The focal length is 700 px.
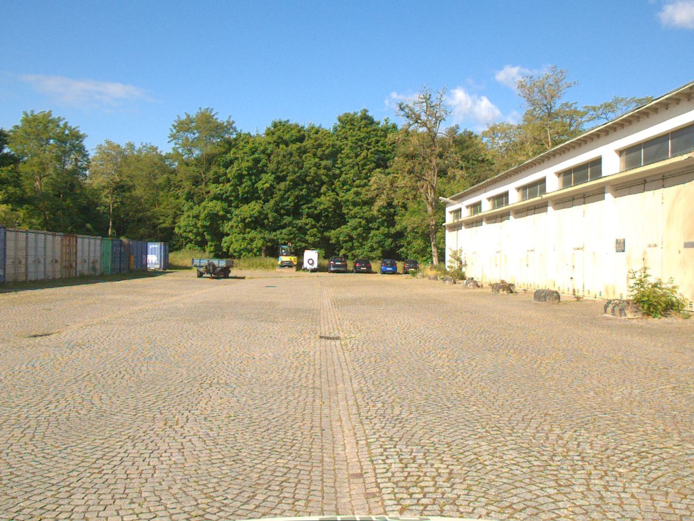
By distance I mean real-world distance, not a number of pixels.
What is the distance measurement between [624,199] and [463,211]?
973 inches

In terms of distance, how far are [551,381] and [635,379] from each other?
1.04 metres

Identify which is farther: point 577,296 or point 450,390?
point 577,296

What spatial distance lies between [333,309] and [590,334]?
1001 centimetres

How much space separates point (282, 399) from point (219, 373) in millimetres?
2031

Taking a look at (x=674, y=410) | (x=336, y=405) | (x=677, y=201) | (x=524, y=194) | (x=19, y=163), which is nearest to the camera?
(x=674, y=410)

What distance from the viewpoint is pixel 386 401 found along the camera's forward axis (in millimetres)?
7754

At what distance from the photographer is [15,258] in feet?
107

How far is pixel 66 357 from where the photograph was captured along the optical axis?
10970 millimetres

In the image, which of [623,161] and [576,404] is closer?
[576,404]

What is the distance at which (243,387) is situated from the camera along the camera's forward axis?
8.54 m

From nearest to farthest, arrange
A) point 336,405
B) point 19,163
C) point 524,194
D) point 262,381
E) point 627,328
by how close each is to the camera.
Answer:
point 336,405, point 262,381, point 627,328, point 524,194, point 19,163

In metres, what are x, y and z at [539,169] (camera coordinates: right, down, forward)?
(8.58, -3.86, 31.31)

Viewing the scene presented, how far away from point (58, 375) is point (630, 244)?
18.7m

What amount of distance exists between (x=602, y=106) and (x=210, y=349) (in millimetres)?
62477

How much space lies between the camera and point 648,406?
7.17m

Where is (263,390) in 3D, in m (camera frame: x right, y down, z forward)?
(-1.01, 1.50, 8.51)

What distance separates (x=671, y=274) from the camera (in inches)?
783

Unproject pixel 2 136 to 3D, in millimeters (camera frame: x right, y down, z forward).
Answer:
(-31188, -10730, 62988)

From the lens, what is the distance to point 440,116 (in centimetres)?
5649

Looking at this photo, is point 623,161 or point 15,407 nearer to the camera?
point 15,407

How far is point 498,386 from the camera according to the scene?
8.41 meters

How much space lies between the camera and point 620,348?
456 inches
